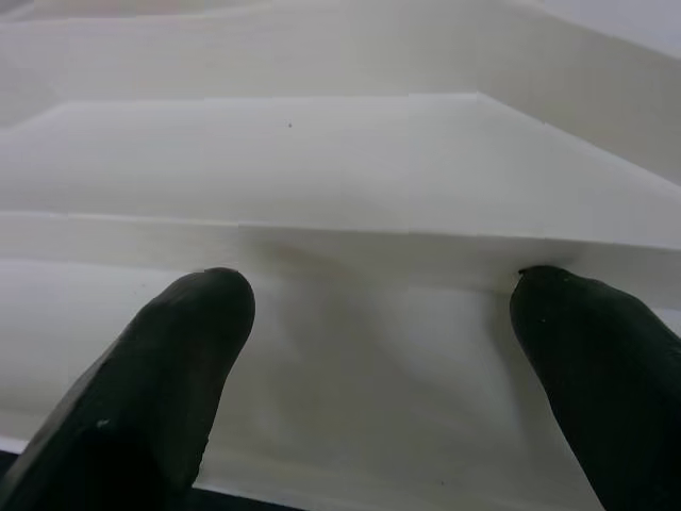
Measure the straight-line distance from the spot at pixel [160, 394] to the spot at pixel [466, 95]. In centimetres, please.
About 13.6 centimetres.
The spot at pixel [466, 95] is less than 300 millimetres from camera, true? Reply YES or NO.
YES.
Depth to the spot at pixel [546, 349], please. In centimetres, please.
About 8.3 centimetres.
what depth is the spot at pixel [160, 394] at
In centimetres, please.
About 6.0 centimetres.
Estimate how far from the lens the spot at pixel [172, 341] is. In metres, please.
About 0.067 metres.
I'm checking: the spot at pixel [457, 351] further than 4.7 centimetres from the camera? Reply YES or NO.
YES.
